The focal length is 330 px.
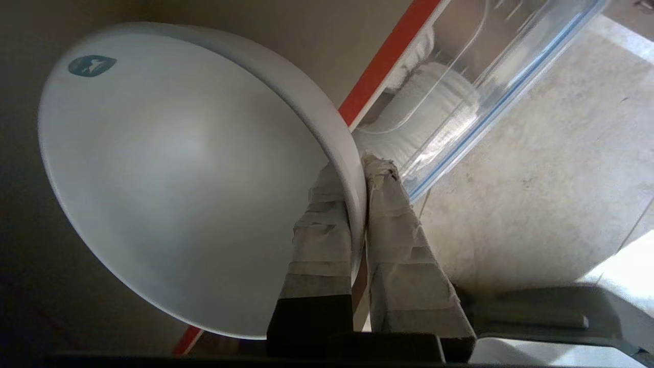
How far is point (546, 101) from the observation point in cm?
53.3

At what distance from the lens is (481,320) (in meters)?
0.46

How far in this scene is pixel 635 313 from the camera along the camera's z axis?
0.52 metres

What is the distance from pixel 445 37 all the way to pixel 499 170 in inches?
14.13

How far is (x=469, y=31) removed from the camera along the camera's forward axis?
0.30m

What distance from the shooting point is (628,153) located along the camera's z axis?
51.3 cm

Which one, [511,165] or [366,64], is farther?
[511,165]

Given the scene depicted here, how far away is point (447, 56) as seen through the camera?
12.38 inches

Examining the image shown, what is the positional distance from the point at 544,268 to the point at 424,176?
1.457 feet

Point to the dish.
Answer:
(179, 169)

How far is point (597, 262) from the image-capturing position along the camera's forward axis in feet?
1.90

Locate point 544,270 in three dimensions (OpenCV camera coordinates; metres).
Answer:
(0.407, 0.159, 0.617)

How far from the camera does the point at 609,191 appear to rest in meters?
0.54

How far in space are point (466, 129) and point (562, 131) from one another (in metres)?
0.34

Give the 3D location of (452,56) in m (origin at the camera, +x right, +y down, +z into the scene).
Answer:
(0.117, -0.124, 0.311)

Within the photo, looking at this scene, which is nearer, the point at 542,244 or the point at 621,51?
the point at 621,51

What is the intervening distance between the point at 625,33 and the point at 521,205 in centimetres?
29.5

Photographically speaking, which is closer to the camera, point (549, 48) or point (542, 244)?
point (549, 48)
